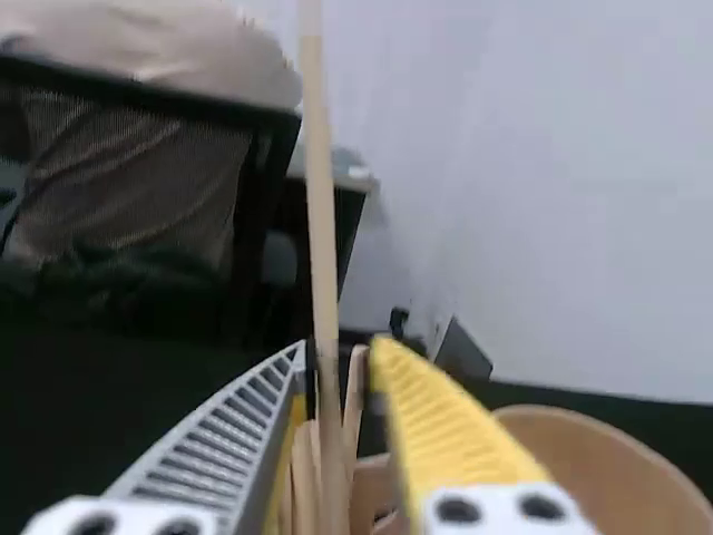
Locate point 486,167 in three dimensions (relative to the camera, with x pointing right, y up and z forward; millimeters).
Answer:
(384, 293, 1479)

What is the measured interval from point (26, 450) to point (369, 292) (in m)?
1.630

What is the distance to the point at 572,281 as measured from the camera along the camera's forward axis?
1068mm

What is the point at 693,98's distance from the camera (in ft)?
2.743

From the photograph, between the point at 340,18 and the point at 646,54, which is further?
the point at 340,18

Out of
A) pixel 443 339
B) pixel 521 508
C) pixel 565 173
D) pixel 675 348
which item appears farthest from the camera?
pixel 443 339

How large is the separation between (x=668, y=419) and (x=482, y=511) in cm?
56.7

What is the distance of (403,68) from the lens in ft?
5.627

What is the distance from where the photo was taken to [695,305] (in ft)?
2.575

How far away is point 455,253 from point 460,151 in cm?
33.9

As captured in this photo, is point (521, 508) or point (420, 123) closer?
point (521, 508)

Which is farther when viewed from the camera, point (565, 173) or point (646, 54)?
point (565, 173)

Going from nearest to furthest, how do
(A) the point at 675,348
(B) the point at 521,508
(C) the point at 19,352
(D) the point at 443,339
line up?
(B) the point at 521,508 < (C) the point at 19,352 < (A) the point at 675,348 < (D) the point at 443,339

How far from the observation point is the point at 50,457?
34.2 cm

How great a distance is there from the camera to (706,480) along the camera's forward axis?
0.454 meters

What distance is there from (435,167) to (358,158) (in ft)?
0.918

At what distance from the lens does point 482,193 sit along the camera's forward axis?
4.842 ft

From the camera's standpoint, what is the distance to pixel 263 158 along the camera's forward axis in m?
0.677

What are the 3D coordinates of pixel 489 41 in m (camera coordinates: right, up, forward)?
(0.409, 0.688, 1.541)

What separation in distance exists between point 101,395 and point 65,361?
0.195 feet

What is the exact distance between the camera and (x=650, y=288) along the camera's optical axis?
34.38 inches

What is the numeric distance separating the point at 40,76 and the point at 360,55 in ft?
4.398

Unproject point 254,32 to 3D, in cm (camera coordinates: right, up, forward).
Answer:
(-13.0, 30.3, 65.2)
